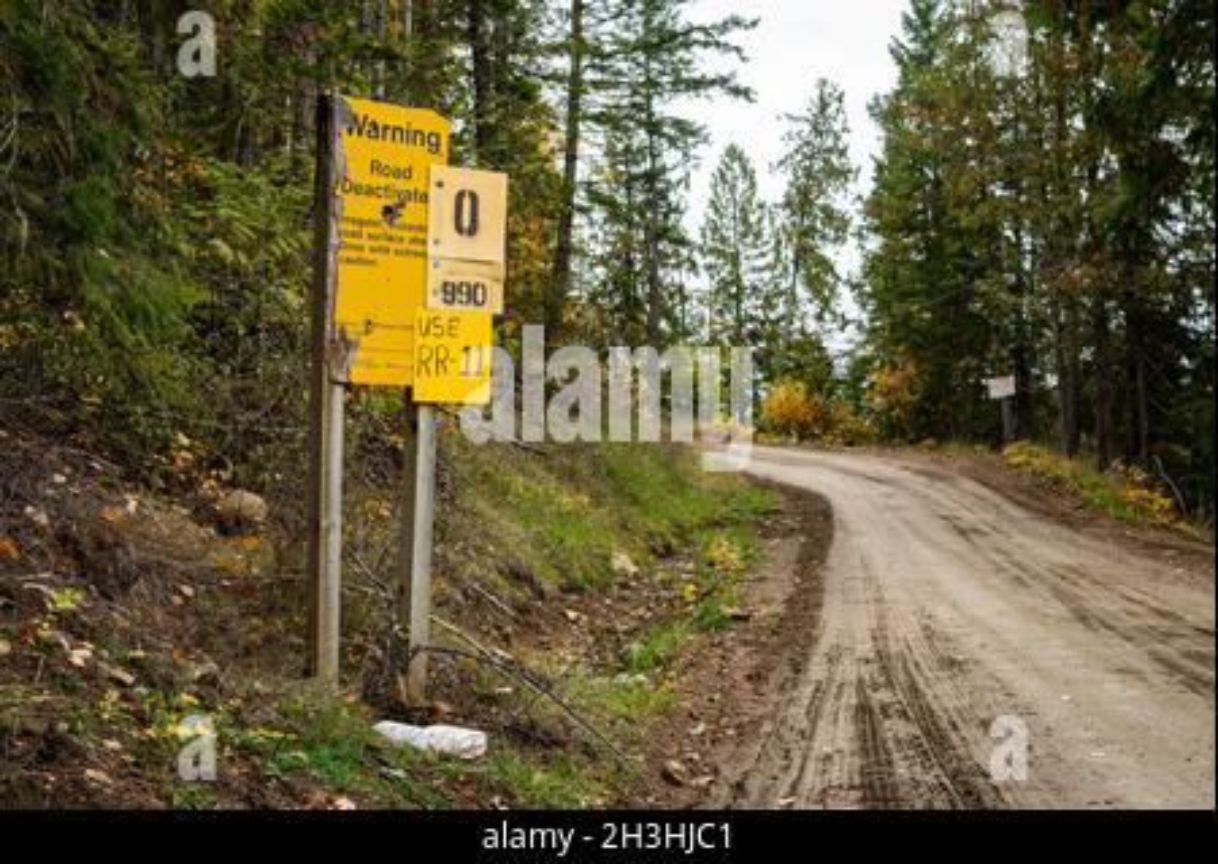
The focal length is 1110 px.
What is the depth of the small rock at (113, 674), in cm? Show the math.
Endpoints: (97, 663), (134, 684)
Real size ≈ 19.9 cm
Size in the image = √((134 - 97)² + (684 - 663)²) = 43 px
Distance from the camera = focal length × real size / size in the image = 1110 × 19.9 / 43 = 513.7 cm
